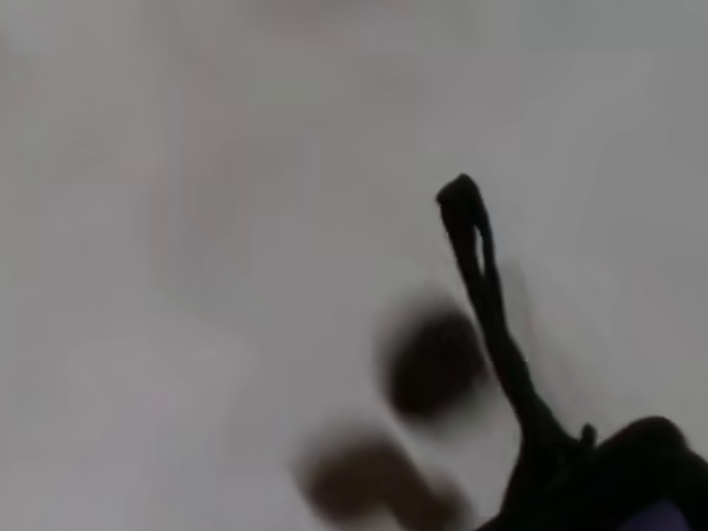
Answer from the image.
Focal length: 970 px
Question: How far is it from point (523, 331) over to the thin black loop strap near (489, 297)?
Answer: 1.5 cm

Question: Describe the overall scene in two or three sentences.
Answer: A dark, strap-like loop rises from a black bunched shape in the lower right corner, against a plain pale grey background. To its left are two out-of-focus shapes, one nearly black and one brownish. The rest of the view is empty and softly lit.

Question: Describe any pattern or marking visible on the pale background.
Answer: It is mostly plain, with only faint, blurry smudges and soft shading.

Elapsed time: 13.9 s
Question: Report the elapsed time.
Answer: 13.9 s

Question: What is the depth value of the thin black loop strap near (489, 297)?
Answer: 31.2 cm

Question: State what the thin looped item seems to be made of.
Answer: It seems to be made of black fabric or cord.

